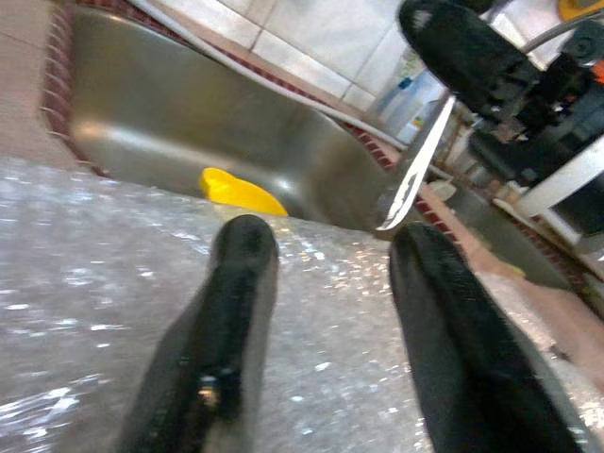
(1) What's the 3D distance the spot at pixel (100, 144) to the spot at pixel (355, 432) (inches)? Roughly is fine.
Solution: 16
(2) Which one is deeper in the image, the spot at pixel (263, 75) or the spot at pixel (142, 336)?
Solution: spot at pixel (263, 75)
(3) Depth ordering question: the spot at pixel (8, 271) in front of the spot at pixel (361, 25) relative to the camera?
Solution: Yes.
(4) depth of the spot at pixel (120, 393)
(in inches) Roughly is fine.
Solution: 4
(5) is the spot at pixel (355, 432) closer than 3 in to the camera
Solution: No.
